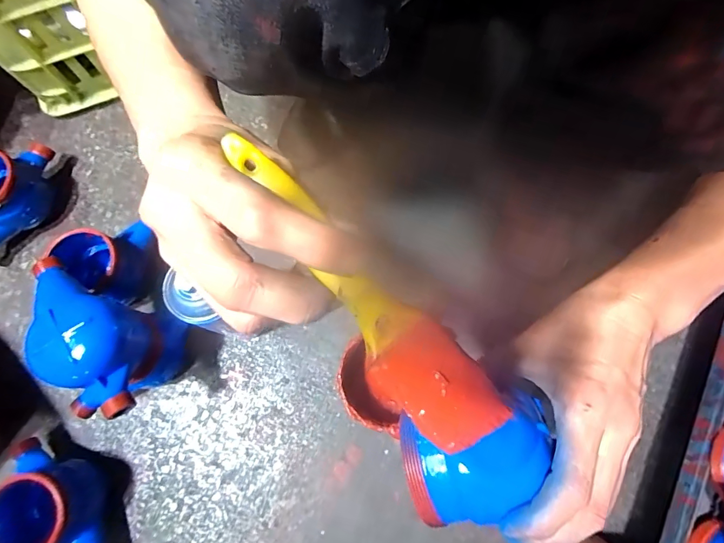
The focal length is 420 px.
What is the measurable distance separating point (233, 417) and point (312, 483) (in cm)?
11.7

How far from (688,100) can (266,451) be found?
0.482 metres

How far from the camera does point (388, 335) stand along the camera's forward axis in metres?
0.180

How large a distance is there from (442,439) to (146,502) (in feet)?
1.418

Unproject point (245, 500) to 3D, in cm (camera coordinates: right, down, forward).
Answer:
(-12.9, 25.5, 46.8)

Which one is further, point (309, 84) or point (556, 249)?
point (556, 249)

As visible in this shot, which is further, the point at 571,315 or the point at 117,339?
the point at 117,339

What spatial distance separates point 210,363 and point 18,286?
262 millimetres

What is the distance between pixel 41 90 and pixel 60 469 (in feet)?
1.496

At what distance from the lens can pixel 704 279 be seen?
0.251m

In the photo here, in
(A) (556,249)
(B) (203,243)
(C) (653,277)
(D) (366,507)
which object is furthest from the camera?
(A) (556,249)

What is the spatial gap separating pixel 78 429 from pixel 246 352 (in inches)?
8.03

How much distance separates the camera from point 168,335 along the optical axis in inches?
17.95

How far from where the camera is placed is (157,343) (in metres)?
0.439

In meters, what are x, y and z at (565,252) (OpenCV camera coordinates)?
(0.254, -0.024, 0.520)

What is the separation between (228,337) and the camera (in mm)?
512

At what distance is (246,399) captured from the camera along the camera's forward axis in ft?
1.633

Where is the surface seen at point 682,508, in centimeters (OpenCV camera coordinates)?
(27.4, 20.2, 35.4)

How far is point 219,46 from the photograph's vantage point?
0.204 meters

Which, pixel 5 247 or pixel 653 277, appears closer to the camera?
pixel 653 277

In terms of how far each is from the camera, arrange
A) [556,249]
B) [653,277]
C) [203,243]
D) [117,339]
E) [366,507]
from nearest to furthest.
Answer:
[203,243] → [653,277] → [117,339] → [366,507] → [556,249]

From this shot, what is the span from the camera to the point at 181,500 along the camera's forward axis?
1.532 ft

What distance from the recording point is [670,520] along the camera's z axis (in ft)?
1.179
